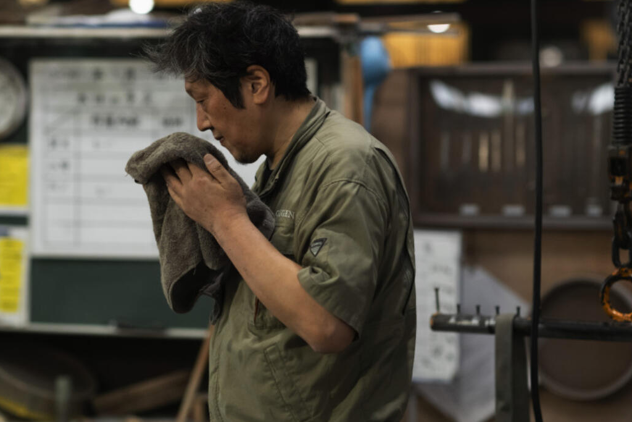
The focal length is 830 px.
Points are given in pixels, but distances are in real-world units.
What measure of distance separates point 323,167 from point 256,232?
0.18 meters

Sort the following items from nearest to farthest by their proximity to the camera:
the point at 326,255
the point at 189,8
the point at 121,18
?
1. the point at 326,255
2. the point at 189,8
3. the point at 121,18

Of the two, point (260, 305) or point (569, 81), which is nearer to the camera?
point (260, 305)

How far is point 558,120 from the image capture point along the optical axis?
375cm

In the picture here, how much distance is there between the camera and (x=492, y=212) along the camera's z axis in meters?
3.81

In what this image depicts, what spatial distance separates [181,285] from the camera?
6.16 ft

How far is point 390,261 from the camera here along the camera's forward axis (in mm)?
1700

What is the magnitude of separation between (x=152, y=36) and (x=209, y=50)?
209 centimetres

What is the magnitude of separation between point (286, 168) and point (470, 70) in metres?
2.24

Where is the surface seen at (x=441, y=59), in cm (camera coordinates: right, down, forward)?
(92, -111, 607)

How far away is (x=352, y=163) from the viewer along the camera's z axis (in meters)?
1.61

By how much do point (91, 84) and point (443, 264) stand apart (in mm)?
1813

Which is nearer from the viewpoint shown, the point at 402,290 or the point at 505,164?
the point at 402,290

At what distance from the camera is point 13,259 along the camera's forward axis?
381cm

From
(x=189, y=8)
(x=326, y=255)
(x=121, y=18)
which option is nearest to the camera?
(x=326, y=255)

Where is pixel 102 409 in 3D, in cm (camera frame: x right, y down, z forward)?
(-102, 95, 395)

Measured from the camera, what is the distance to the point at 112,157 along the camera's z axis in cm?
375

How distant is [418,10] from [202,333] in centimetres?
347

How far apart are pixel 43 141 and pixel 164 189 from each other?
216 centimetres

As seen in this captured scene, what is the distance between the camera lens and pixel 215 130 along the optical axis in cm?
178

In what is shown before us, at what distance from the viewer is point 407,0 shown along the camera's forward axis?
243 inches

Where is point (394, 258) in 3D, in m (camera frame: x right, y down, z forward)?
(0.16, 0.10, 1.70)

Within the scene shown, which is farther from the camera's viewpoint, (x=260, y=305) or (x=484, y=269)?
(x=484, y=269)
